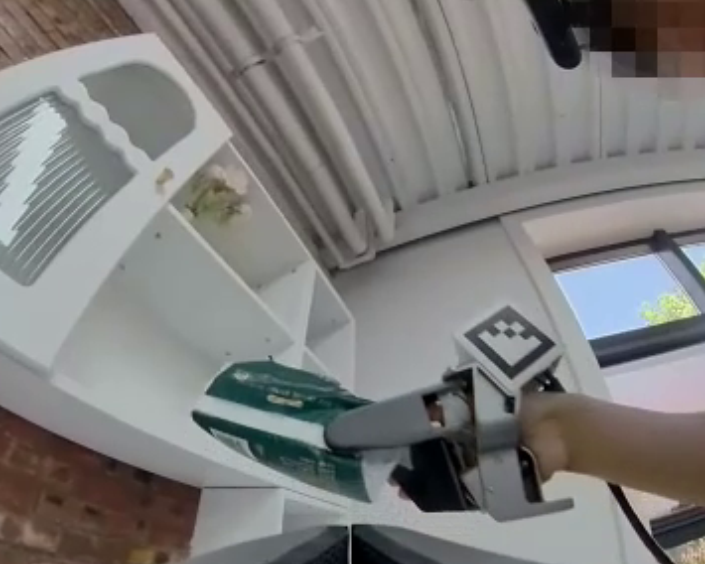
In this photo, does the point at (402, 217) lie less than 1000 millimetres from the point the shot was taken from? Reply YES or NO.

NO

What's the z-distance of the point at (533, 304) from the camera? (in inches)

Approximately 49.5 inches

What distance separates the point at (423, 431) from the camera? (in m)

Approximately 0.167 metres

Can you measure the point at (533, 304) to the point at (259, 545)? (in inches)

Approximately 57.5 inches

